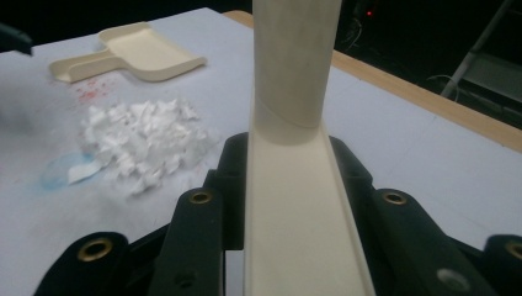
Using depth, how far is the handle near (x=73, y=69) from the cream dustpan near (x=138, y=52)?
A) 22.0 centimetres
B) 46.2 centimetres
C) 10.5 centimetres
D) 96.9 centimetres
C
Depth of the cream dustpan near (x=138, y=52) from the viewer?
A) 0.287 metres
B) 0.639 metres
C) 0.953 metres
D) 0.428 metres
D
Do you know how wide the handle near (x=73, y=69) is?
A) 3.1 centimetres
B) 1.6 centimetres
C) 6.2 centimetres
A
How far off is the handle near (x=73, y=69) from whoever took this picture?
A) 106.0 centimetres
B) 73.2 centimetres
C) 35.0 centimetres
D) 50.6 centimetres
C
